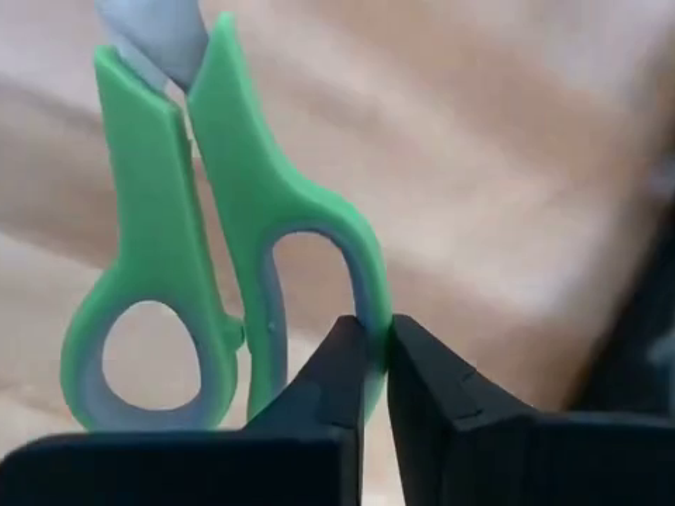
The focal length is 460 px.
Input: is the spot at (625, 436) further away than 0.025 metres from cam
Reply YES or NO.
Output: YES
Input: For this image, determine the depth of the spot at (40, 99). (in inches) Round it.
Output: It's about 5 inches away.
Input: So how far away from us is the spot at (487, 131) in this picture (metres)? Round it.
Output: The spot at (487, 131) sits about 0.18 metres away.
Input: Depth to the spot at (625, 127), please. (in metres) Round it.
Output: Looks like 0.20 metres.
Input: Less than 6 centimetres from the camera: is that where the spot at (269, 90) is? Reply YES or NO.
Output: NO
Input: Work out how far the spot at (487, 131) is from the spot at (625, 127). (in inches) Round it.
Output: approx 3 inches
